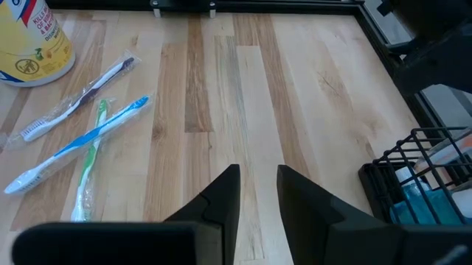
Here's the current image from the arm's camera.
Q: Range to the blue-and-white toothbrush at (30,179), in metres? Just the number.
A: 0.259
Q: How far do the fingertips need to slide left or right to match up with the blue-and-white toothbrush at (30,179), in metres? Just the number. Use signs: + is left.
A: 0.235
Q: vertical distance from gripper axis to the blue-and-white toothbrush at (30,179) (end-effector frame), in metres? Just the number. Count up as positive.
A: -0.082
